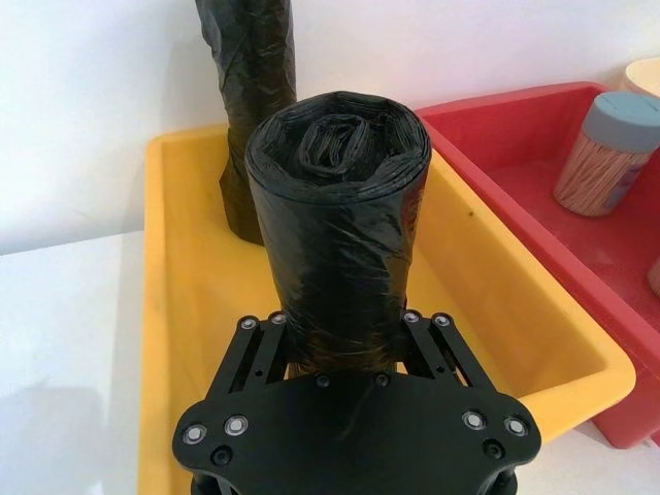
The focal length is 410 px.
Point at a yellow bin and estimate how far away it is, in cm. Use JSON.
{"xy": [547, 355], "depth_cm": 18.7}
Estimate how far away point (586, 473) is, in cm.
19.7
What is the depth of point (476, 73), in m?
0.32
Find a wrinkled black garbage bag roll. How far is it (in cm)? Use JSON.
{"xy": [340, 229], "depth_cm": 9.3}
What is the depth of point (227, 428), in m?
0.10
